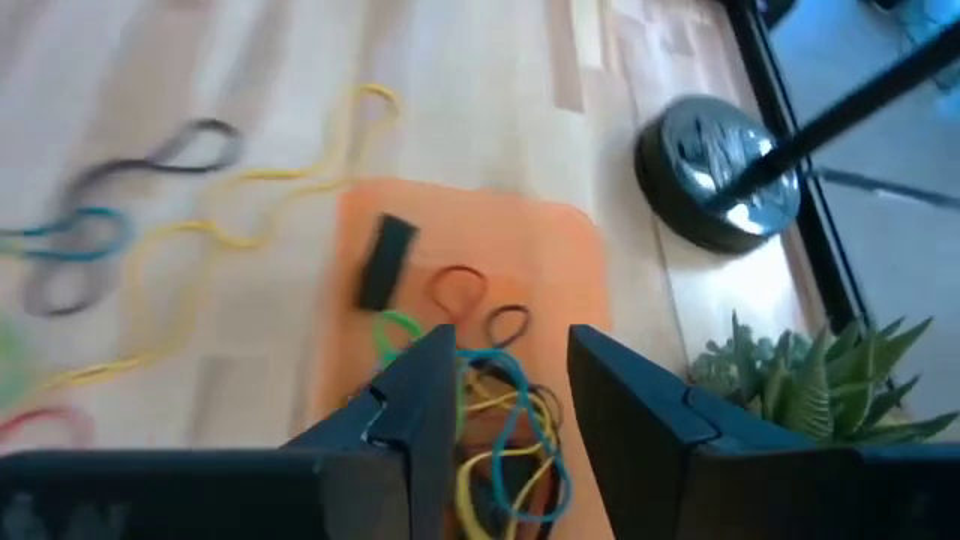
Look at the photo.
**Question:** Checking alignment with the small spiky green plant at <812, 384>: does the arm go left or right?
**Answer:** From what I can see, right.

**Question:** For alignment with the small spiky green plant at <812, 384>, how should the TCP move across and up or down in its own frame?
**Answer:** It's 12.4 cm right and 5.7 cm down in the gripper's frame.

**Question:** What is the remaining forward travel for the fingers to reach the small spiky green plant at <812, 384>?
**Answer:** 7.0 cm forward.

